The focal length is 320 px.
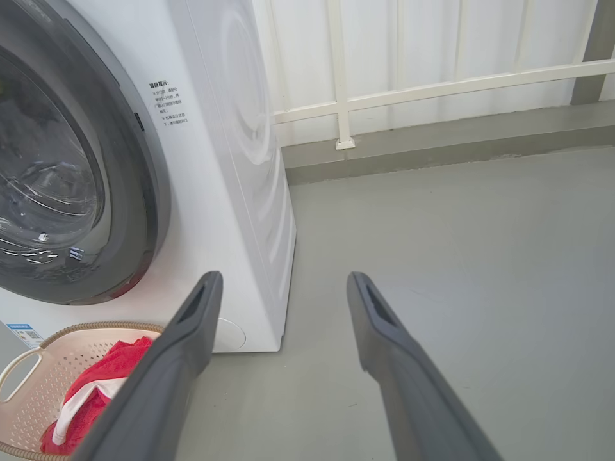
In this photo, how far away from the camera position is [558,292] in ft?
1.97

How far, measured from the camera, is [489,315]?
0.58 meters

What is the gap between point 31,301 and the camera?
50.9cm

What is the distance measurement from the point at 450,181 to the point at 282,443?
879 mm

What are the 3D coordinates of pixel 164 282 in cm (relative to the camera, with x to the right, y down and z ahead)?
(-21.9, 8.0, 46.0)

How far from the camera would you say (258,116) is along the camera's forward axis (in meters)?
0.55

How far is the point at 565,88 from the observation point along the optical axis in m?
1.10

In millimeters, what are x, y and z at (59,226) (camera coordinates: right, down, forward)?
(-376, -5, 433)

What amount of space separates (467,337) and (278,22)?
3.174 feet

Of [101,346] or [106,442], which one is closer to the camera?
[106,442]

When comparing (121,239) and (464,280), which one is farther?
(464,280)

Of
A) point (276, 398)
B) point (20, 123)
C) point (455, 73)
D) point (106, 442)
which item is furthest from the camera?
point (455, 73)

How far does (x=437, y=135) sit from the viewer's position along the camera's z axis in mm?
1138

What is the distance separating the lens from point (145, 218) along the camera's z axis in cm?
35.4

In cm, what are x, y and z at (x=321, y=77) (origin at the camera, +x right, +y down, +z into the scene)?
(4.5, -50.0, 102.2)

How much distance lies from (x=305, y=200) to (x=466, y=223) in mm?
469

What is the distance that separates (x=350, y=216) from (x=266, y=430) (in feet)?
2.02

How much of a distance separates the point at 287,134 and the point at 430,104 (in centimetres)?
52.2

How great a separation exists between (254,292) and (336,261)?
33.8 centimetres

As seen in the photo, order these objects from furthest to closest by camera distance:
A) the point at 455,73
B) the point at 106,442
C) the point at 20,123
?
the point at 455,73 → the point at 20,123 → the point at 106,442

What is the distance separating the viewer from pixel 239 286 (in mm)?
460

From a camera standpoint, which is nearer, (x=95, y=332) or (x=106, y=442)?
(x=106, y=442)

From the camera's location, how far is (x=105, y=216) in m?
0.37
